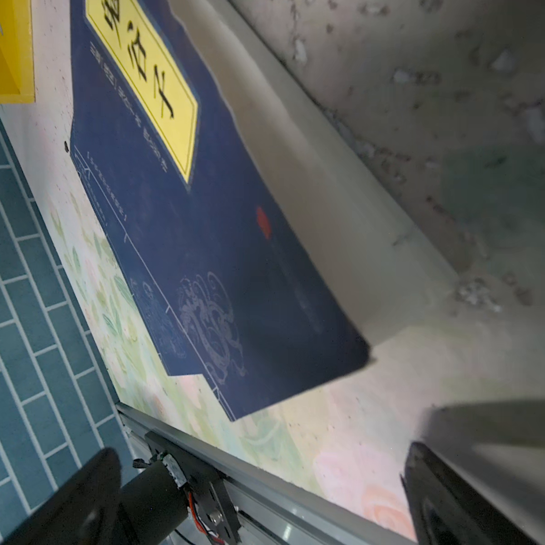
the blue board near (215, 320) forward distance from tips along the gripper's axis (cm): 5
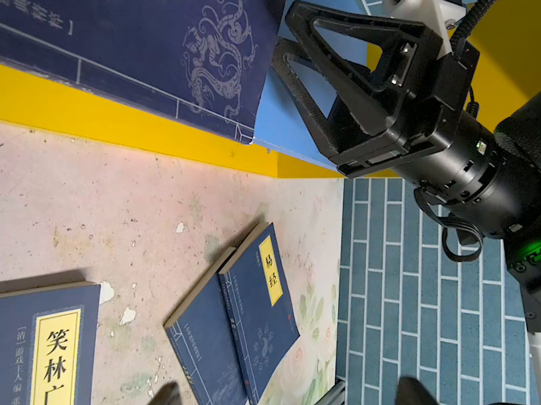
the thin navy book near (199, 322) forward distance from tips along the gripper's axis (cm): 23
